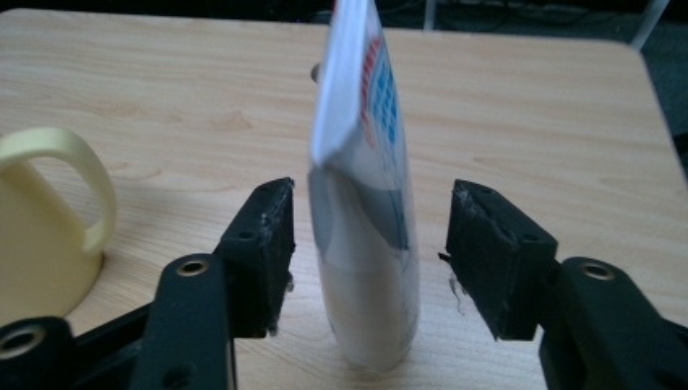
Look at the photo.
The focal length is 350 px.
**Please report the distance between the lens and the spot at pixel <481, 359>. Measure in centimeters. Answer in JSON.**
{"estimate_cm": 16.2}

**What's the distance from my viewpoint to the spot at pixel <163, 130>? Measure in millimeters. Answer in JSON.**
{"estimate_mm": 294}

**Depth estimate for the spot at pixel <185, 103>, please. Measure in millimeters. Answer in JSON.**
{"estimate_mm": 317}

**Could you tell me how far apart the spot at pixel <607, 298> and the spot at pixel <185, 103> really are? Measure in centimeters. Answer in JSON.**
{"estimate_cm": 33.4}

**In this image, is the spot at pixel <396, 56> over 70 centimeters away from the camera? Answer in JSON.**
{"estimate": false}

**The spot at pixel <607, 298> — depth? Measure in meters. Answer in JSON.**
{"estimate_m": 0.061}

